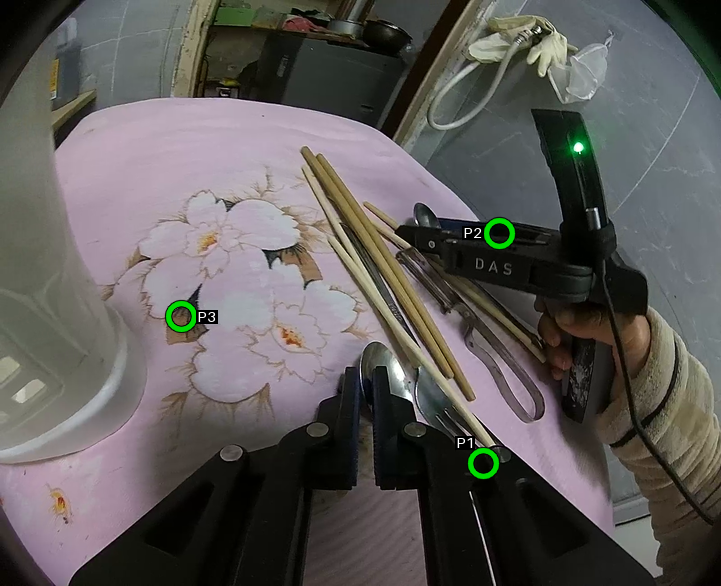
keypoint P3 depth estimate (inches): 4.2
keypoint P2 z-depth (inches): 8.0
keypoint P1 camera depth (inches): 2.6
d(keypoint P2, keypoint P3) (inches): 8.9
